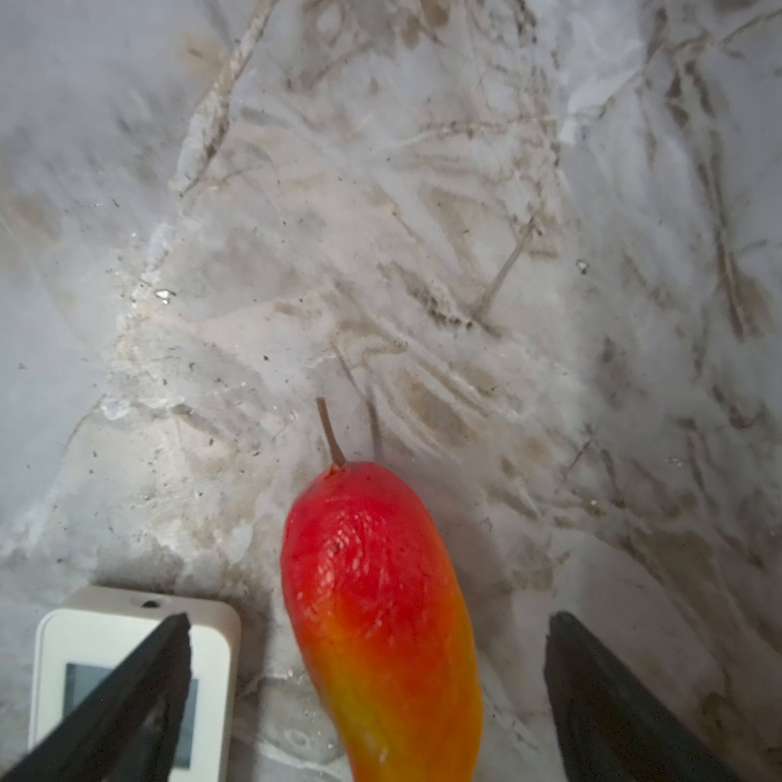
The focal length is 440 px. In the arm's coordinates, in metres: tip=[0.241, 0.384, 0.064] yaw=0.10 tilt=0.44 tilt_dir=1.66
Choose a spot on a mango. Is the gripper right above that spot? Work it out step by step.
Mango: at (380, 663)
Going straight down, the gripper lands at: (365, 629)
Gap right in the picture ~ 0.003 m
Gap up in the picture ~ -0.007 m
Picture right, in the arm's axes = (cos(yaw), sin(yaw)) = (cos(0.10), sin(0.10)) = (0.995, 0.100)
Picture up, in the arm's axes = (-sin(yaw), cos(yaw)) = (-0.100, 0.995)
Move = gap right * picture right + gap up * picture up = 0.003 * (0.995, 0.100) + (-0.007) * (-0.100, 0.995) = (0.004, -0.007) m
Goal = tip + move = (0.241, 0.384) + (0.004, -0.007) = (0.245, 0.377) m
Length of the move = sqrt(0.004**2 + (-0.007)**2) = 0.008 m
Lined up (within 0.02 m)? 0.008 < 0.02, so yes
